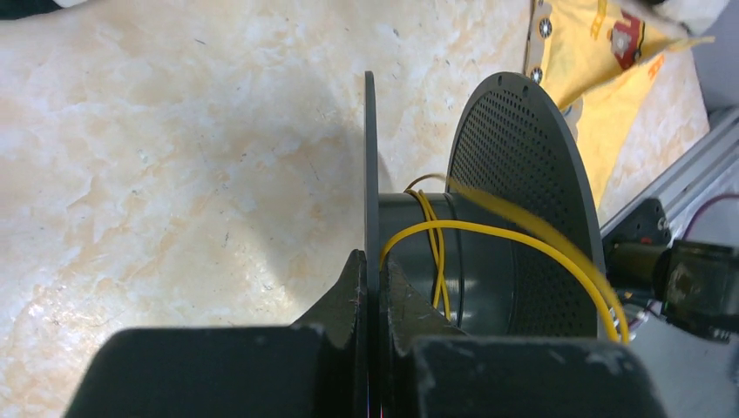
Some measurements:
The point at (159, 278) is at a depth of 0.276 meters.
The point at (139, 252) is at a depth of 0.269 meters.
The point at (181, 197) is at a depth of 0.275 meters.
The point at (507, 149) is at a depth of 0.167 meters.
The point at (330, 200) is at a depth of 0.319 meters.
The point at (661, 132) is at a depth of 0.474 meters.
